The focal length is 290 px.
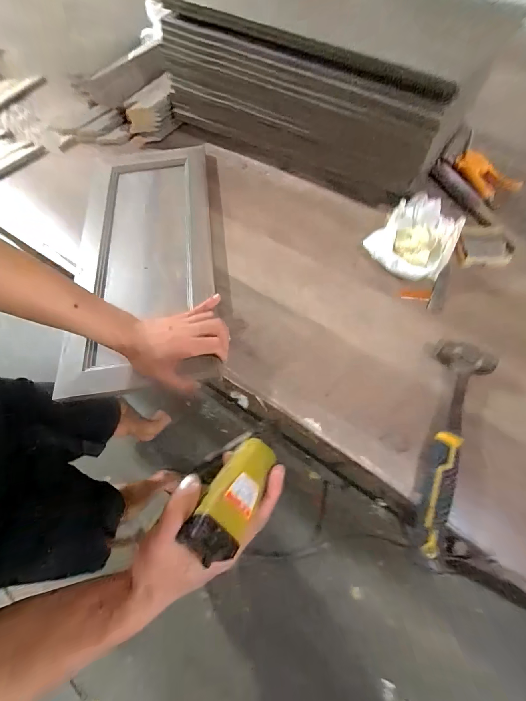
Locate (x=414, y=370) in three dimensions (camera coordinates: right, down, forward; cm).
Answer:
(21.2, 2.8, 40.0)

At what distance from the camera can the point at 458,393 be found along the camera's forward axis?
0.384 m

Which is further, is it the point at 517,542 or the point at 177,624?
the point at 177,624

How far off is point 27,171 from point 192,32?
0.459 m

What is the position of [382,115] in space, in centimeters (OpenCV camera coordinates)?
(17.2, -33.9, 41.3)

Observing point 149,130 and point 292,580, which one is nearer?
point 149,130

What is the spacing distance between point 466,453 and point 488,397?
85 millimetres

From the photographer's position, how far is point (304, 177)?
0.604m

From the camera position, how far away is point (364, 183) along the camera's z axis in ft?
1.786

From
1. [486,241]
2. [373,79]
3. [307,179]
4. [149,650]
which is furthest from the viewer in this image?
[149,650]

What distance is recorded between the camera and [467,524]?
0.324m

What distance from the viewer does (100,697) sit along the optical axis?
0.912 metres

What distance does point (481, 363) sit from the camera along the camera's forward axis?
37.6cm

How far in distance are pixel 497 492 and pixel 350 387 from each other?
7.91 inches

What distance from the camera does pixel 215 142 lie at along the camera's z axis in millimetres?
655

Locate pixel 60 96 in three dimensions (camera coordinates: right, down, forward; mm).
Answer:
(-549, -691, 777)

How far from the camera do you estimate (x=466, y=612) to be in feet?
3.074

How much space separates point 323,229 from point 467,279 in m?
0.252

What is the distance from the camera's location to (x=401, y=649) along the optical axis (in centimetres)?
91.6

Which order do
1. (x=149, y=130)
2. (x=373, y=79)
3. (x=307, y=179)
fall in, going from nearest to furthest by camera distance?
(x=373, y=79)
(x=307, y=179)
(x=149, y=130)

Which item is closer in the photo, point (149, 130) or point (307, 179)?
point (307, 179)

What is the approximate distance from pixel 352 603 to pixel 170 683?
0.640 metres

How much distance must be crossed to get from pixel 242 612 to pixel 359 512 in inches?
21.59
